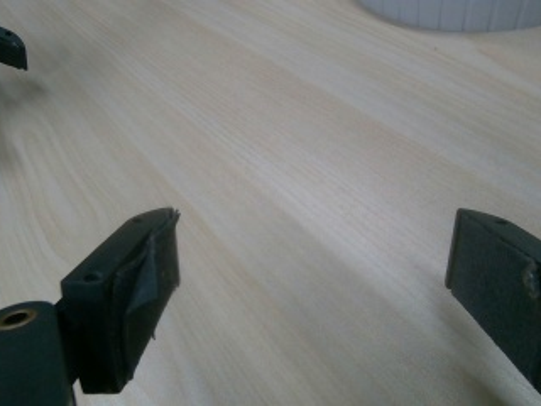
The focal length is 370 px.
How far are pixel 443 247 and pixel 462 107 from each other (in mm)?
61

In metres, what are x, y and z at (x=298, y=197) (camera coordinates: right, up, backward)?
(0.011, 0.002, -0.148)

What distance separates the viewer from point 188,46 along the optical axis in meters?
0.218

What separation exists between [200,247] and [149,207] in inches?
1.43

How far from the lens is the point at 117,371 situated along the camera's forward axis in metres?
0.067

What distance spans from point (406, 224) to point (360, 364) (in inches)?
1.97

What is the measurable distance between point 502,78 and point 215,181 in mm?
126

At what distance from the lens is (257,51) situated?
0.647 feet

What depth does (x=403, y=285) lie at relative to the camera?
4.74 inches

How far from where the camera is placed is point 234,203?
6.15 inches

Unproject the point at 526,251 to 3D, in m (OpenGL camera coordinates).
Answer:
(0.049, -0.009, -0.069)

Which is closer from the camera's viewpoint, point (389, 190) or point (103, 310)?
point (103, 310)

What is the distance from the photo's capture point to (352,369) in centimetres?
11.4

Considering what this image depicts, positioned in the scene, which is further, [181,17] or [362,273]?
[181,17]

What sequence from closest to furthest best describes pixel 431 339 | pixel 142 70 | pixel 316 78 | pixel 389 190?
pixel 431 339
pixel 389 190
pixel 316 78
pixel 142 70

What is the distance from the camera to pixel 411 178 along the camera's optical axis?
0.449 ft

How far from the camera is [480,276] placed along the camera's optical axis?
81mm
